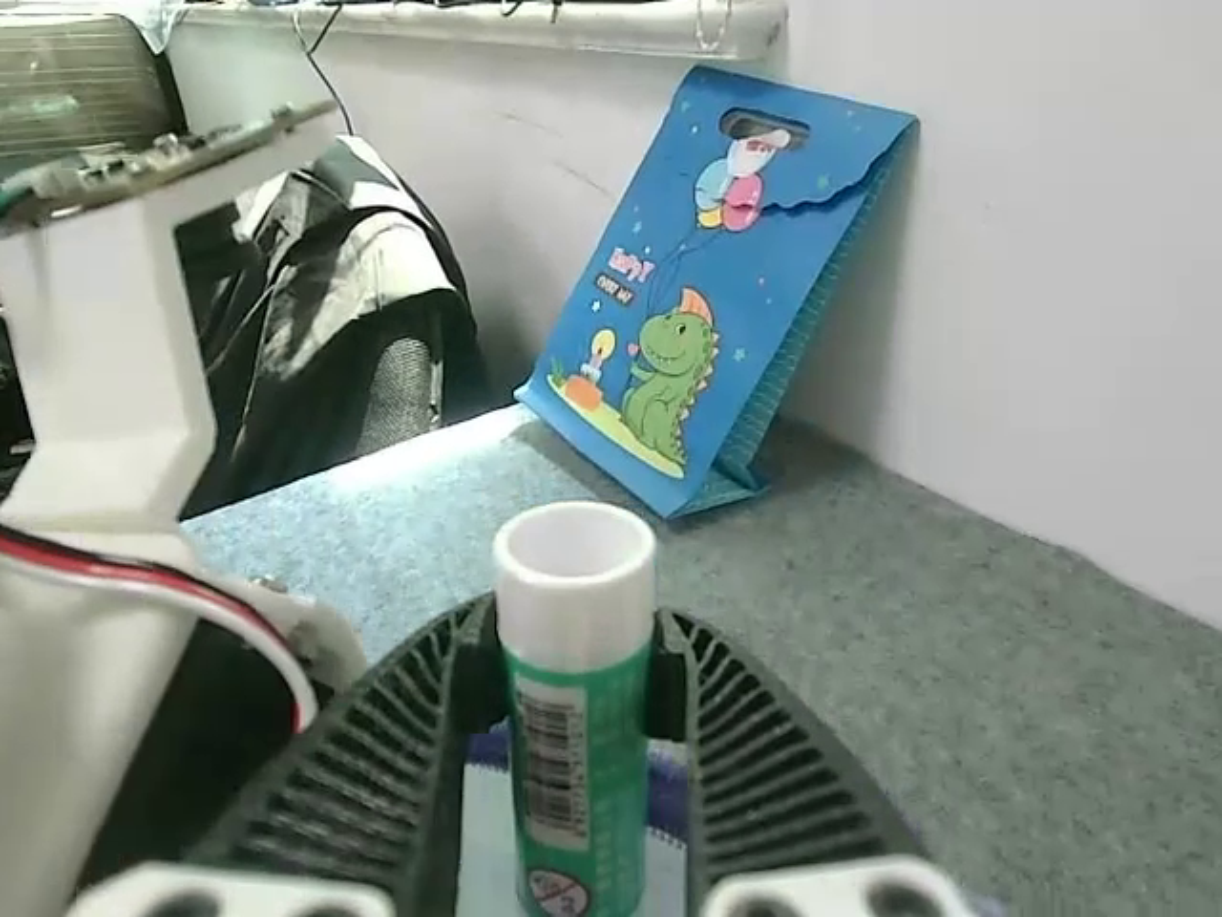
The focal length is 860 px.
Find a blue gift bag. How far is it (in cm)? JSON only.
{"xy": [736, 287], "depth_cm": 50.0}
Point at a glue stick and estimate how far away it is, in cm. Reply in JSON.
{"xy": [569, 719], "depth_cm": 11.5}
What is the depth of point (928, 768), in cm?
36.6
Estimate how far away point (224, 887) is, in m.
0.069
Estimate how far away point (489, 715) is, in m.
0.119
